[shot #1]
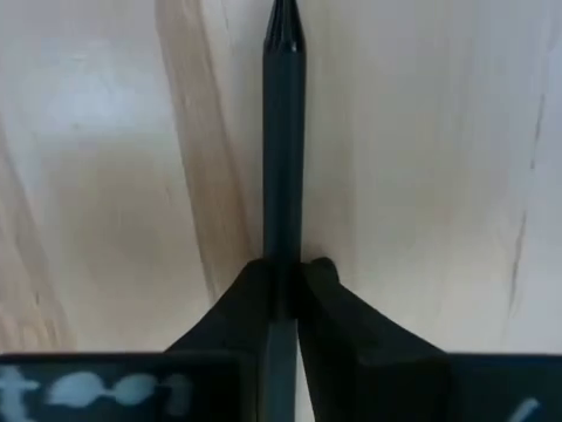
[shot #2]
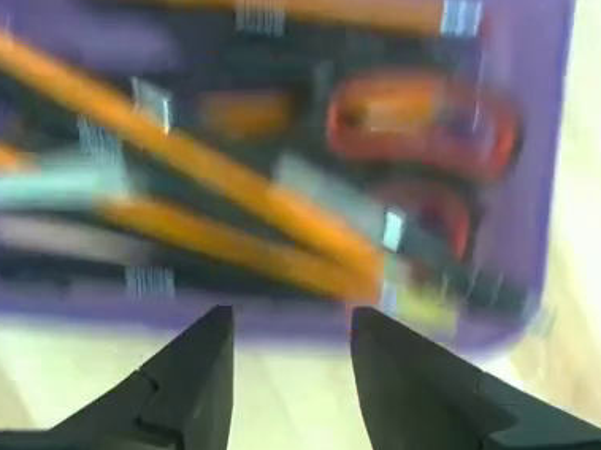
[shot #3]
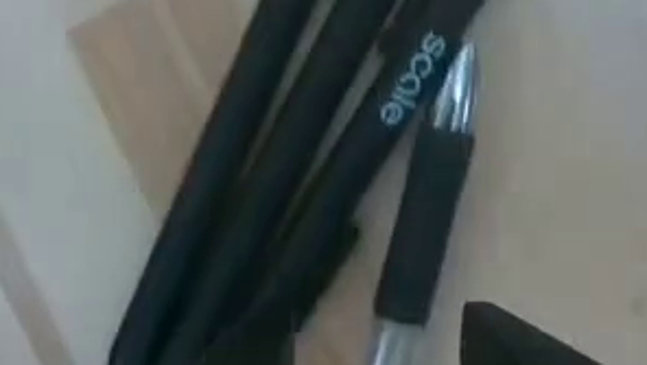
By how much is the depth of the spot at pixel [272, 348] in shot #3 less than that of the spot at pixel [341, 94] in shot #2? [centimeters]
9.9 centimetres
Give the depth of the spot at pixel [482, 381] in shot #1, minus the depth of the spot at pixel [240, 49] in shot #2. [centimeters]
-14.3 centimetres
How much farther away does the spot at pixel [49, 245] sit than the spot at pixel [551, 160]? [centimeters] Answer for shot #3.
About 2.4 centimetres
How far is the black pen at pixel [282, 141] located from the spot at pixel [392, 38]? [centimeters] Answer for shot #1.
About 2.5 centimetres
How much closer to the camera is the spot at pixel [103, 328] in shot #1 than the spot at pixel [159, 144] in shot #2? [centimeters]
8.7 centimetres
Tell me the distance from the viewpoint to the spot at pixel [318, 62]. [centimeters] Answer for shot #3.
About 13.9 centimetres
